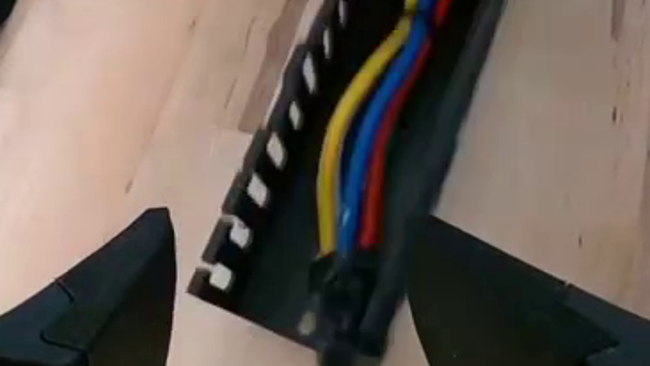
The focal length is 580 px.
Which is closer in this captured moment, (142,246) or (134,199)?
(142,246)

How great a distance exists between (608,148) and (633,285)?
0.05 metres

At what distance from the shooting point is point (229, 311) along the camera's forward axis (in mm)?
201

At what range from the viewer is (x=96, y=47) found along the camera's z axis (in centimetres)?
25.0

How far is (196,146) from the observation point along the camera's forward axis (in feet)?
0.76

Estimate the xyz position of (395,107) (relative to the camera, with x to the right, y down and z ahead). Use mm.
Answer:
(24, -27, 212)

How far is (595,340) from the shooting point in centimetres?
6.7

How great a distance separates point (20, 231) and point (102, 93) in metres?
0.07

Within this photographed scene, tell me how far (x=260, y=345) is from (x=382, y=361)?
4.2cm

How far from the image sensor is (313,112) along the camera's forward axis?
0.22m

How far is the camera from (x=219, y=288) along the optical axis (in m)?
0.20

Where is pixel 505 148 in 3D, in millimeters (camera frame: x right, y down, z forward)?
(65, -13, 222)

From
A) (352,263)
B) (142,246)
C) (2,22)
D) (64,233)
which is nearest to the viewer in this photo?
(142,246)

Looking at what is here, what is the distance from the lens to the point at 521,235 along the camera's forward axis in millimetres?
211

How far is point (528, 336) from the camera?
0.07 metres

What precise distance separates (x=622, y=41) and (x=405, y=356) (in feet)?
0.47

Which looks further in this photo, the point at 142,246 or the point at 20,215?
the point at 20,215

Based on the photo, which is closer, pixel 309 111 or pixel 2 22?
pixel 309 111

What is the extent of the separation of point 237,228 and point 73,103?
3.99 inches

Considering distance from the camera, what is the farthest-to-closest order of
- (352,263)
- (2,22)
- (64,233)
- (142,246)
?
(2,22) > (64,233) > (352,263) > (142,246)

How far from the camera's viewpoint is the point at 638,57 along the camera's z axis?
23.0cm

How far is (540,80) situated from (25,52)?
0.736 feet

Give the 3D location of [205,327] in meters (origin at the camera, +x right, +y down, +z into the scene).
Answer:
(-0.044, 0.052, 0.207)
